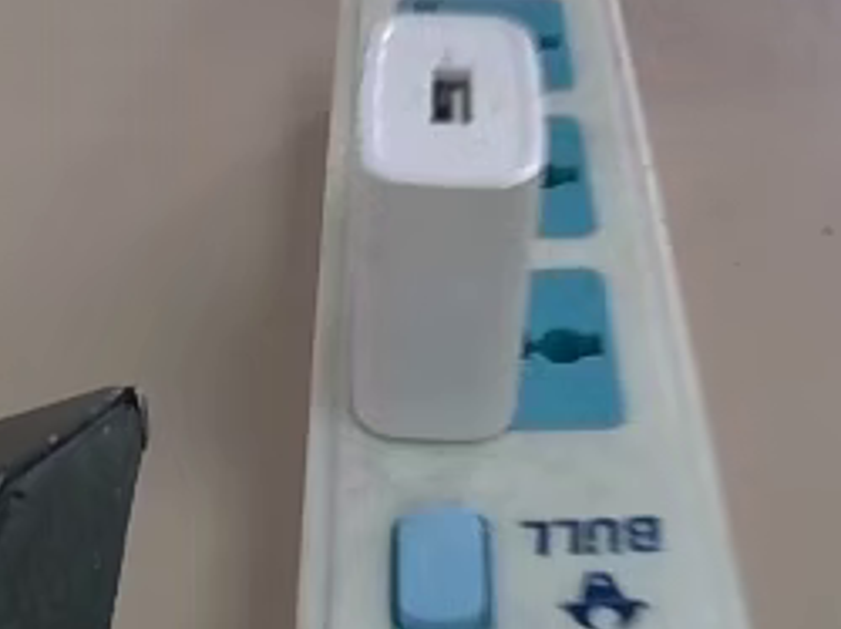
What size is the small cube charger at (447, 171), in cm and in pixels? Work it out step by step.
Real size: about 5.5 cm
Opposite edges: (432, 437), (457, 18)
Size in the image = sqrt((457 - 432)^2 + (437 - 18)^2) = 420 px
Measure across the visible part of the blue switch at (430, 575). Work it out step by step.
Real size: about 1.2 cm
Opposite edges: (391, 575), (489, 575)
Size in the image = 489 - 391 = 98 px
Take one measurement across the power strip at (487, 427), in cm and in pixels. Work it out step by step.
Real size: about 5.4 cm
Opposite edges: (311, 427), (704, 427)
Size in the image = 704 - 311 = 393 px
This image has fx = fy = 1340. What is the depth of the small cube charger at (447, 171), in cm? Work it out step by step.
Distance from the camera = focal length * real size / size in the image = 1340 * 5.5 / 420 = 17.5 cm
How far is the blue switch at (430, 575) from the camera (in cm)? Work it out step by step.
Distance from the camera = focal length * real size / size in the image = 1340 * 1.2 / 98 = 16.4 cm
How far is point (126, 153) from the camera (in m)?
0.273
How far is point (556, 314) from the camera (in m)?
0.199
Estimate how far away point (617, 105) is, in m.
0.231
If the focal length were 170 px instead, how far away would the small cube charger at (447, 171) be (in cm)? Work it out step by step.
Distance from the camera = focal length * real size / size in the image = 170 * 5.5 / 420 = 2.2 cm
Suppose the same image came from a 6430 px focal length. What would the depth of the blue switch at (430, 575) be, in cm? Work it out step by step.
Distance from the camera = focal length * real size / size in the image = 6430 * 1.2 / 98 = 78.7 cm
